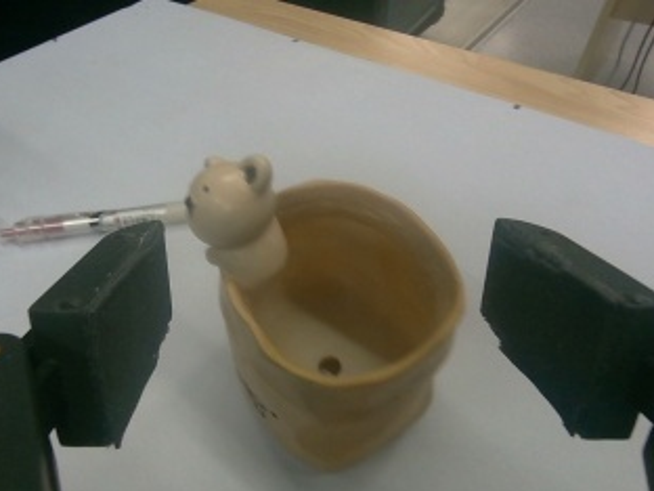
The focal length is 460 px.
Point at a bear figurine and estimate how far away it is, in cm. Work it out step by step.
Position in the image: (231, 198)
Edge pixels: (223, 159), (248, 287)
Span in the image = √((248 - 223)² + (287 - 159)²) = 130 px
True span ≈ 3.7 cm
Distance = focal length × true span / span in the image = 460 × 3.7 / 130 = 13.1 cm
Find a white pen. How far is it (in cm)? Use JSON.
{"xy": [80, 223], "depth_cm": 25.2}
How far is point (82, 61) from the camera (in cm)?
40.3
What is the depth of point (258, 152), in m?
0.302
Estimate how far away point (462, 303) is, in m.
0.123
